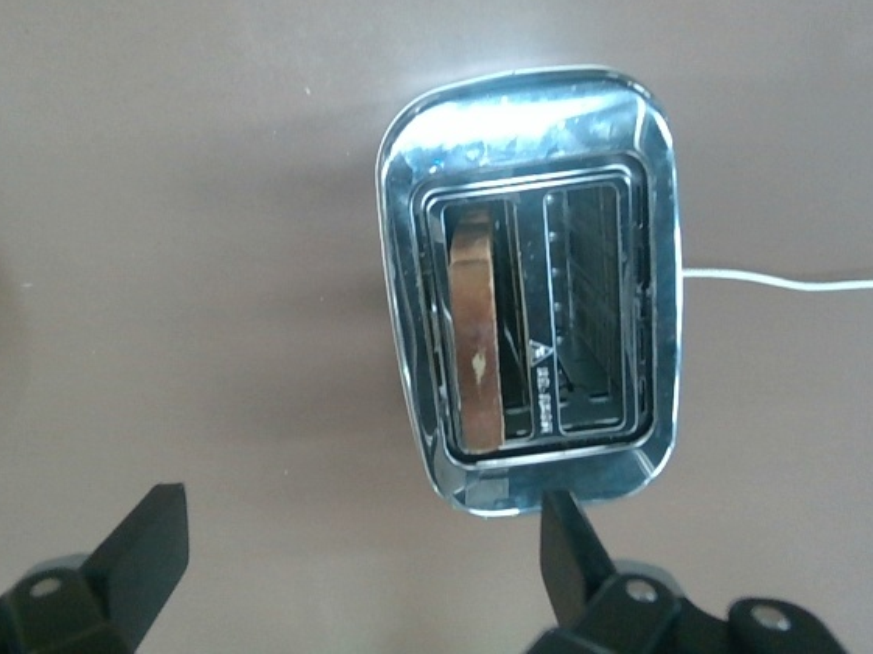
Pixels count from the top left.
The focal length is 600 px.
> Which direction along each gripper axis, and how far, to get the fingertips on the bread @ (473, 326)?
Right 41mm, then up 27mm, then forward 115mm.
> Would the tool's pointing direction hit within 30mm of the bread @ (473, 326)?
No.
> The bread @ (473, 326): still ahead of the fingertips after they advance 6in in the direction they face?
No.
